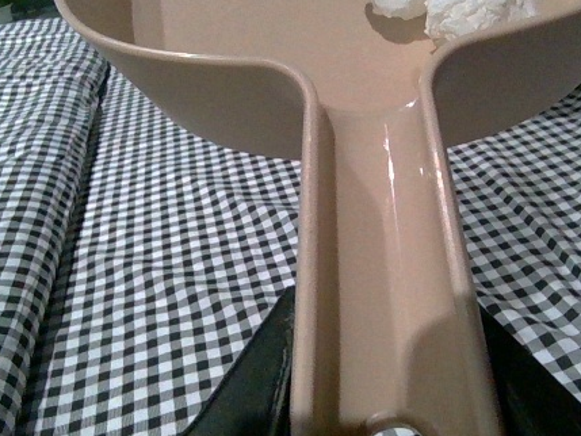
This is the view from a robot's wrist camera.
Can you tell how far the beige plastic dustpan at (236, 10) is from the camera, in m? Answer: Roughly 0.228 m from the viewpoint.
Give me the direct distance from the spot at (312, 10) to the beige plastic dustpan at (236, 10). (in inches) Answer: 1.3 in or so.
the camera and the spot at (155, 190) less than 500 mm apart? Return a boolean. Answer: False
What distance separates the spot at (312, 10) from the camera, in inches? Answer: Depth: 8.6 in.
